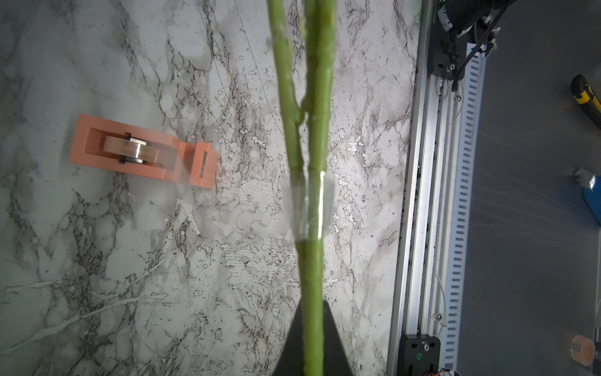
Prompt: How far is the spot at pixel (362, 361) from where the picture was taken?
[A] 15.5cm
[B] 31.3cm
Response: [B]

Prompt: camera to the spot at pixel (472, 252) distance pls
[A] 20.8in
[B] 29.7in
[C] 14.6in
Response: [C]

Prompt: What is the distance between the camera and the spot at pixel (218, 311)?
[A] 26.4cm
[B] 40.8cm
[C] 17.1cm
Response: [A]

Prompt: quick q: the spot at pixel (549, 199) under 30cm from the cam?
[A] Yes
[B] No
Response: [B]

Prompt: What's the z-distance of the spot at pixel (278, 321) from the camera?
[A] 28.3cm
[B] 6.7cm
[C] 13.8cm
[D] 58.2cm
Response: [A]

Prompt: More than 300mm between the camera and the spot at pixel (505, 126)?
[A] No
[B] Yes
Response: [B]

